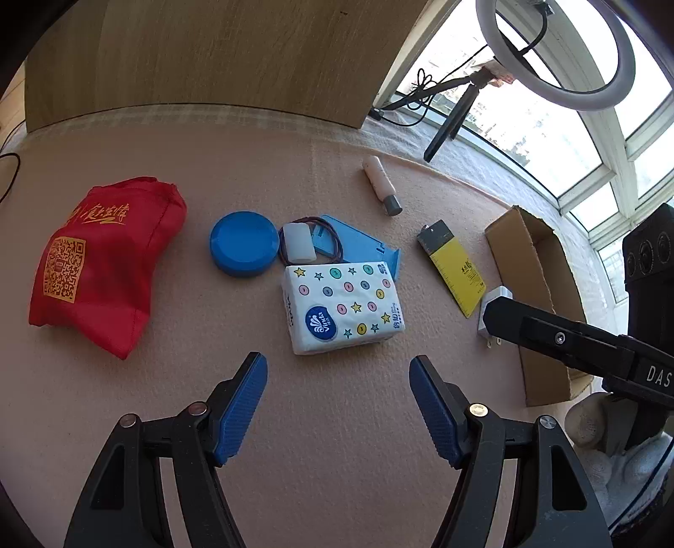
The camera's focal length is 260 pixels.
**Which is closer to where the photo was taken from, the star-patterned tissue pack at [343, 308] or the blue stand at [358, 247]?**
star-patterned tissue pack

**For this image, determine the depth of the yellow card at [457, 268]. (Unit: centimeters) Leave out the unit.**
25.0

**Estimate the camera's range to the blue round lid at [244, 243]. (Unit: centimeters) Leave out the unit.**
16.8

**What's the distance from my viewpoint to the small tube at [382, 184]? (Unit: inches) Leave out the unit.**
9.7

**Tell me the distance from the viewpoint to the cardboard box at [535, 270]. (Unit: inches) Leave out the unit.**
9.6

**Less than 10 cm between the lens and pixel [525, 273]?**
no

